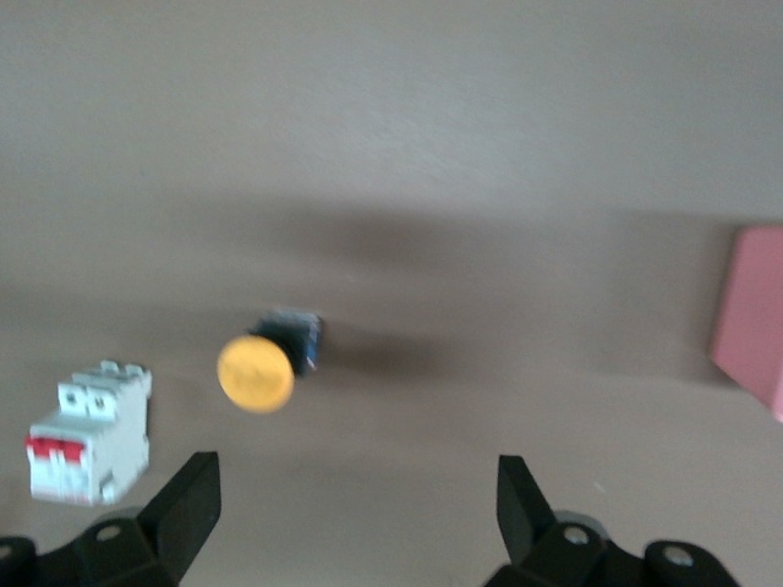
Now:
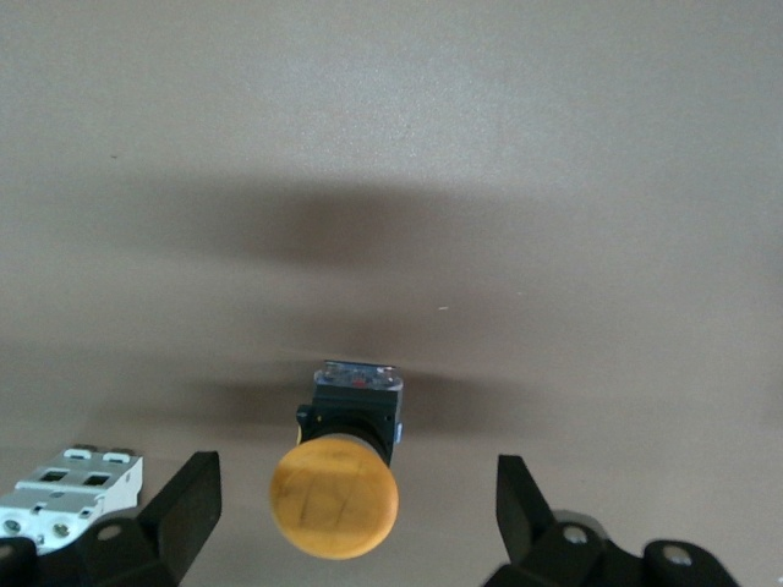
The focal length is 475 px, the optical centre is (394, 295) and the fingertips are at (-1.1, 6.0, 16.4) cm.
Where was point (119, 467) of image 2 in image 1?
[136, 378]
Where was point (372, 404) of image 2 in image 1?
[292, 330]
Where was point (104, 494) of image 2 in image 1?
[125, 398]
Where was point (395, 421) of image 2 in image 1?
[305, 342]
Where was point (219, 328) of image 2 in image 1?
[204, 286]
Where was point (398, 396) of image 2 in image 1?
[311, 328]
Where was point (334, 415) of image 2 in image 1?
[266, 333]
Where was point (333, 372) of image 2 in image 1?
[274, 314]
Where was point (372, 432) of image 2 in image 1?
[289, 347]
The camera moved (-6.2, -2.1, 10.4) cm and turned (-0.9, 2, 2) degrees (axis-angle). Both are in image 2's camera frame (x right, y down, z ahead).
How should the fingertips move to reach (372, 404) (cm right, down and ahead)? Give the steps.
Same point in image 1: (292, 330)
Lens distortion: small
With the camera's turn undone = (292, 330) rotated by (0.9, -2, -2) degrees = (276, 327)
Shift in x = 276 - 372 = -96 px
Pixels from centre = 276 - 394 = -118 px
Depth = (focal length * move right - pixels from centre * move ahead) / shift = (475 * (-6.2) - (-118) * 10.4) / (-96) = (-2945 - (-1227.2)) / (-96) = -1717.8 / (-96) = 17.9 cm
Right of the camera = (x - centre x) * depth / focal length = (372 - 394) * 17.9 / 475 = -0.8 cm
Down from the camera = (y - centre y) * depth / focal length = (404 - 295) * 17.9 / 475 = 4.1 cm
From the fingertips = (right, down, depth) - fingertips = (-0.8, 4.1, 17.9) - (-1.1, 6.0, 16.4) = (0.3, -1.9, 1.5) cm
Would closing now pinch that exact spot? no
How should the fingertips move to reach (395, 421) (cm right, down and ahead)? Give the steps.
Same point in image 1: (305, 342)
Lens distortion: small
With the camera's turn undone = (305, 342) rotated by (0.9, -2, -2) degrees = (289, 338)
Shift in x = 289 - 395 = -106 px
Pixels from centre = 289 - 394 = -105 px
Depth = (focal length * move right - pixels from centre * move ahead) / shift = (475 * (-6.2) - (-105) * 10.4) / (-106) = (-2945 - (-1092)) / (-106) = -1853 / (-106) = 17.5 cm
Right of the camera = (x - centre x) * depth / focal length = (395 - 394) * 17.5 / 475 = 0.0 cm
Down from the camera = (y - centre y) * depth / focal length = (421 - 295) * 17.5 / 475 = 4.6 cm
From the fingertips = (right, down, depth) - fingertips = (0.0, 4.6, 17.5) - (-1.1, 6.0, 16.4) = (1.1, -1.4, 1.1) cm
Would closing now pinch that exact spot? maybe
